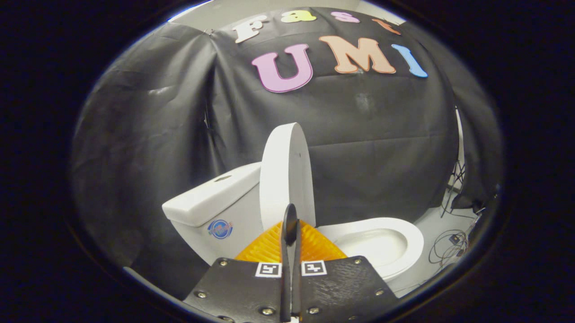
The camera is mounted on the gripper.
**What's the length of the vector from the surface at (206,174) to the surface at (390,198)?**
roughly 940 millimetres

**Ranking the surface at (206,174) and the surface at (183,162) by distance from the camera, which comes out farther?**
The surface at (206,174) is farther.

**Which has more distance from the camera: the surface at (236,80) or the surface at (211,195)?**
The surface at (236,80) is the more distant one.

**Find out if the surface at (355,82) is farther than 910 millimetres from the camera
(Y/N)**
N

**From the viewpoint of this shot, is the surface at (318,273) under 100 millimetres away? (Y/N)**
Y

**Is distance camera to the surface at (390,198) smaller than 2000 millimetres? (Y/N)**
Y

